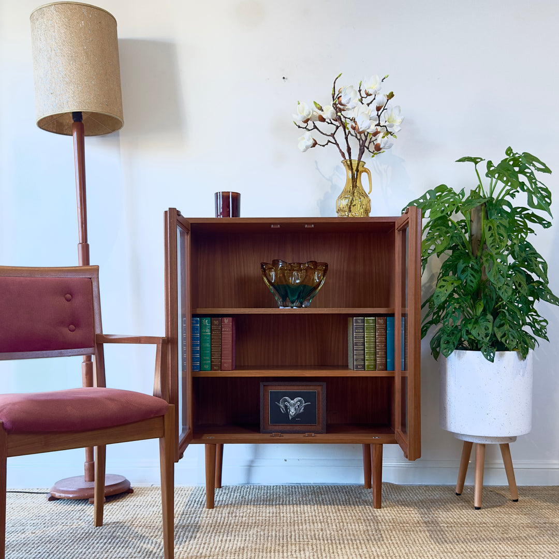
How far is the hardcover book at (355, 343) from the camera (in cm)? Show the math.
Endpoints: (356, 317), (356, 370)
True size ≈ 20.3 cm
Size in pixels = 370 - 317 = 53 px
Focal length ≈ 530 px
Depth = focal length · true size / size in pixels = 530 · 20.3 / 53 = 203.0 cm
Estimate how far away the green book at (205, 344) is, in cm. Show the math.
Endpoints: (205, 317), (205, 371)
True size ≈ 20.5 cm
Size in pixels = 371 - 317 = 54 px
Depth = focal length · true size / size in pixels = 530 · 20.5 / 54 = 201.2 cm
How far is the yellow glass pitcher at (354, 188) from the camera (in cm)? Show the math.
Endpoints: (355, 159), (352, 216)
True size ≈ 22.7 cm
Size in pixels = √((355 - 352)² + (216 - 159)²) = 57 px
Depth = focal length · true size / size in pixels = 530 · 22.7 / 57 = 211.1 cm
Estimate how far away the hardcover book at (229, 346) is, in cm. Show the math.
Endpoints: (228, 317), (228, 370)
True size ≈ 20.4 cm
Size in pixels = 370 - 317 = 53 px
Depth = focal length · true size / size in pixels = 530 · 20.4 / 53 = 204.0 cm
